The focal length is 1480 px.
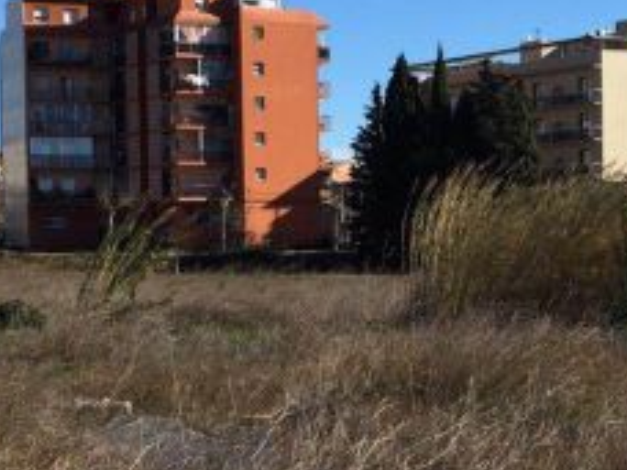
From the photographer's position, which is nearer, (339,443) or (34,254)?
(339,443)

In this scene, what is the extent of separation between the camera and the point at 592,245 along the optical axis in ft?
56.4

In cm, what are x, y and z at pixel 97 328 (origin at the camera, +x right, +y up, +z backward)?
(-228, -100, -1593)

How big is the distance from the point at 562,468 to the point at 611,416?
51.7 inches

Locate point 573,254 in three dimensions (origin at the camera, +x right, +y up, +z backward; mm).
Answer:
(3059, -225, -17306)

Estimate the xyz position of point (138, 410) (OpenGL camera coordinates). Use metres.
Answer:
(-1.15, -1.17, -9.86)

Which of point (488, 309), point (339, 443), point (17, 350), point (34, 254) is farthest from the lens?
point (34, 254)

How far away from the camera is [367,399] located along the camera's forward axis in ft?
26.7

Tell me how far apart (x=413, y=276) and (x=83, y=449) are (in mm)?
13071

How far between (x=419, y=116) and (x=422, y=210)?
1868 inches

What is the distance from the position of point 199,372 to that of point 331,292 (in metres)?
14.4

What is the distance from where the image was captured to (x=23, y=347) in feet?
46.9

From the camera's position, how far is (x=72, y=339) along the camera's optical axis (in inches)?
582

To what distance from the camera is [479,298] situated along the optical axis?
17295 mm

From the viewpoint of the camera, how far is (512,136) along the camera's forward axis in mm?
64519

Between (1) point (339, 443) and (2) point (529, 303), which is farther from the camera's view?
(2) point (529, 303)

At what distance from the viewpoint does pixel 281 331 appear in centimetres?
1641

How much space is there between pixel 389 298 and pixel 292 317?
8.94 ft

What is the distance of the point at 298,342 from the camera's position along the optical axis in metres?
13.7

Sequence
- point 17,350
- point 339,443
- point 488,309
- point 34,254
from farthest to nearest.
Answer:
point 34,254
point 488,309
point 17,350
point 339,443

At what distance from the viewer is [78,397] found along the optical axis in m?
9.92

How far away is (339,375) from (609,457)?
4194mm
